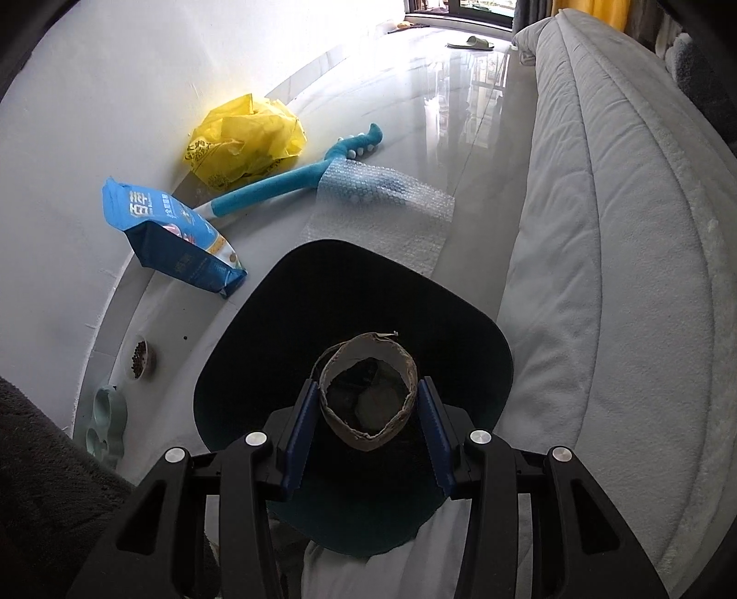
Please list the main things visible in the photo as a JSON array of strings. ["gripper jaws", "cardboard tube", "black bin", "yellow plastic bag", "blue packet", "blue stick-like object with a curved end", "bubble wrap", "small cup with brown pieces", "pale green double-bowl-shaped object", "grey bedding"]
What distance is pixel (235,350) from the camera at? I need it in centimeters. 23.1
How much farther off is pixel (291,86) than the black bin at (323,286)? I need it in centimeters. 54.4
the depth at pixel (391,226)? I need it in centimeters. 56.5
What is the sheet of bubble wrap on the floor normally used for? It is normally used to cushion and protect items during packing or shipping.
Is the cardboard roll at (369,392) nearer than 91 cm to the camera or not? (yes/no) yes
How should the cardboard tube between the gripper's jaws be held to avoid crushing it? With a light, even grip
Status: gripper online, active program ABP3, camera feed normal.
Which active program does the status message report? ABP3
